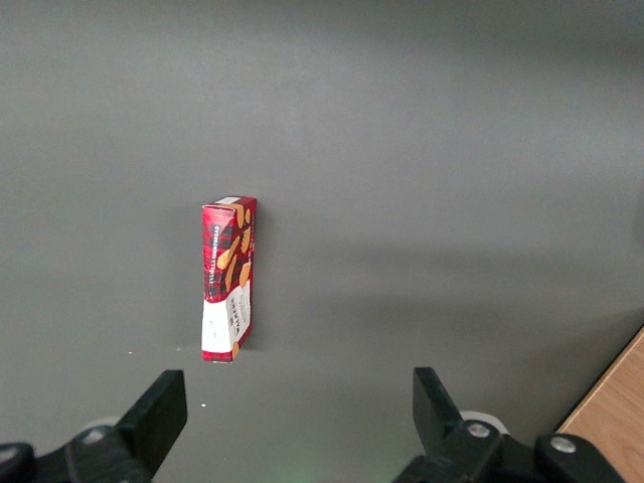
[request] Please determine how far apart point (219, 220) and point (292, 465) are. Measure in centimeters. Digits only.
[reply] 45.6
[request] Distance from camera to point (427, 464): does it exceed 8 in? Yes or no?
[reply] No
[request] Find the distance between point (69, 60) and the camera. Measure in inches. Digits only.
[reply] 19.4
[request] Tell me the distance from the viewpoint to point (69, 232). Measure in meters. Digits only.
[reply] 0.546
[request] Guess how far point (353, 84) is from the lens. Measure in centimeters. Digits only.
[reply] 49.6
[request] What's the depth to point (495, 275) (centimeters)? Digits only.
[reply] 56.2
